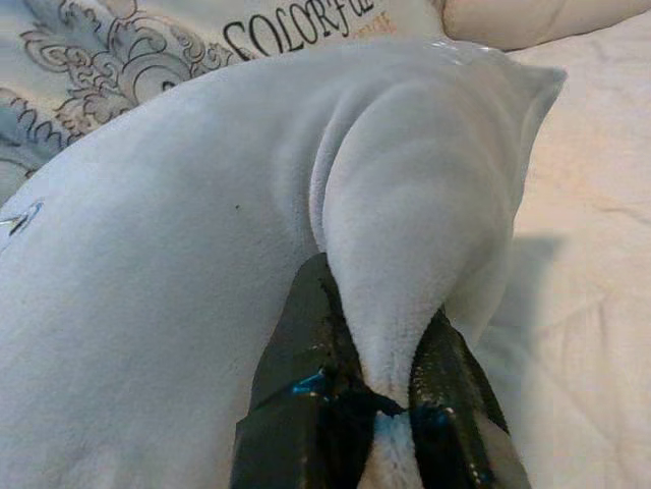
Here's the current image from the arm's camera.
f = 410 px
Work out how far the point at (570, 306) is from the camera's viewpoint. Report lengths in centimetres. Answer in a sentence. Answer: From the lens, the point at (570, 306) is about 36.8 centimetres away.
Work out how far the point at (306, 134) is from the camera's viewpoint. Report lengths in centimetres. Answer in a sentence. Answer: From the lens, the point at (306, 134) is about 12.9 centimetres away.
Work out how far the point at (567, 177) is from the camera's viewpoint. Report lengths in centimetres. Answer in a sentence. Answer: From the lens, the point at (567, 177) is about 53.6 centimetres away.
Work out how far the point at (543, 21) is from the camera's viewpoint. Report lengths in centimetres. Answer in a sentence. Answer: From the lens, the point at (543, 21) is about 98.8 centimetres away.
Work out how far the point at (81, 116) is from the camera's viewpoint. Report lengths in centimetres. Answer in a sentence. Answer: From the lens, the point at (81, 116) is about 32.9 centimetres away.
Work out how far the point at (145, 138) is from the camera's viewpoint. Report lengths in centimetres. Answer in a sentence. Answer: From the lens, the point at (145, 138) is about 12.6 centimetres away.
